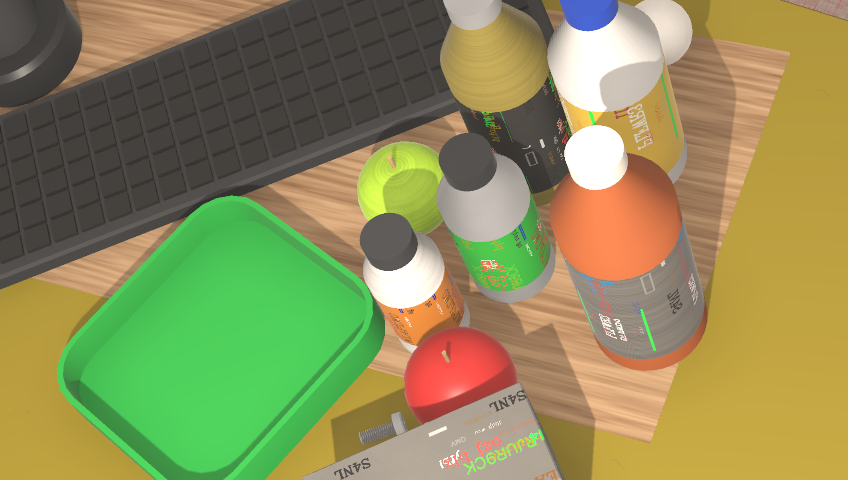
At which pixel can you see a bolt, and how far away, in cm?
(385, 429), 108.1 cm

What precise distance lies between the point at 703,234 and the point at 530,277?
10.6 centimetres

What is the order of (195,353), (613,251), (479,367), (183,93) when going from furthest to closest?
(183,93) > (195,353) > (479,367) > (613,251)

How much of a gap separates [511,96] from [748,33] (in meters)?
0.203

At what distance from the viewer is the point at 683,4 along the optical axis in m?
1.189

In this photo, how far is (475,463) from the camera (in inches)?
38.66

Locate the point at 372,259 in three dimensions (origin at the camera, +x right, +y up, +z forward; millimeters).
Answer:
(-28, -11, 1028)

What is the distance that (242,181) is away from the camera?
3.909ft

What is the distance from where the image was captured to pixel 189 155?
1.208m

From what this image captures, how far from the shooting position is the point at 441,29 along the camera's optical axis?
3.959 ft

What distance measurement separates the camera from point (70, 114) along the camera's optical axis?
4.110ft

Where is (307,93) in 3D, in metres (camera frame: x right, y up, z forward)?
(-0.076, 0.095, 1.211)

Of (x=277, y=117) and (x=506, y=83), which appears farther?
(x=277, y=117)

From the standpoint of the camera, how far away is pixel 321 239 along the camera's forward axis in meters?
1.171

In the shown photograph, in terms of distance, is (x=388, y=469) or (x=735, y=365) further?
(x=735, y=365)

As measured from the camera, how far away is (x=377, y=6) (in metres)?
1.230

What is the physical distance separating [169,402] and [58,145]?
0.695ft

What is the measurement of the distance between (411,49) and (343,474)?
0.325m
